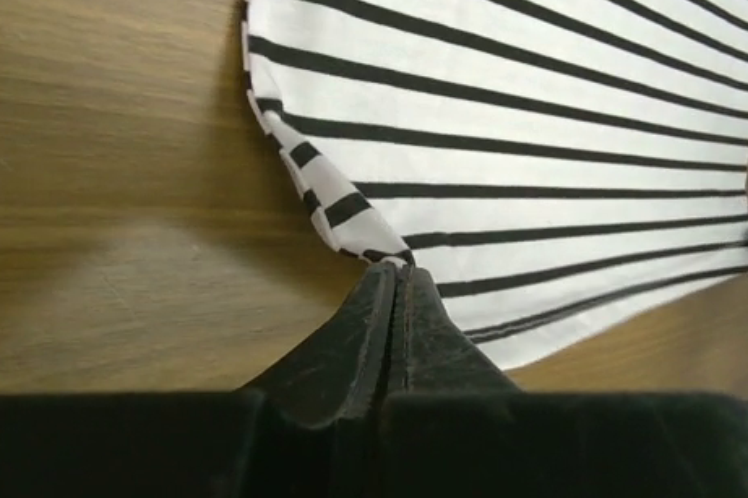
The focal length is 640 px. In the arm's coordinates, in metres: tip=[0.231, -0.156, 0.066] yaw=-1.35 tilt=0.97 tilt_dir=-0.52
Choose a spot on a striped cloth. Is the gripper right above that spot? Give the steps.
Striped cloth: pixel (508, 13)
Going straight down, the gripper lands at: (266, 231)
Error right in the picture ≈ 0.108 m
Error up in the picture ≈ 0.066 m
Picture right, in the arm's axes = (cos(yaw), sin(yaw)) = (cos(-1.35), sin(-1.35)) = (0.219, -0.976)
Picture up, in the arm's axes = (-sin(yaw), cos(yaw)) = (0.976, 0.219)
Move = error right · picture right + error up · picture up = 0.108 · (0.219, -0.976) + 0.066 · (0.976, 0.219) = (0.088, -0.091) m
Goal = tip + move = (0.231, -0.156) + (0.088, -0.091) = (0.319, -0.247) m
Distance to move = √(0.088² + (-0.091)²) = 0.127 m
Lined up (within 0.02 m)? 0.127 ≥ 0.02, so no
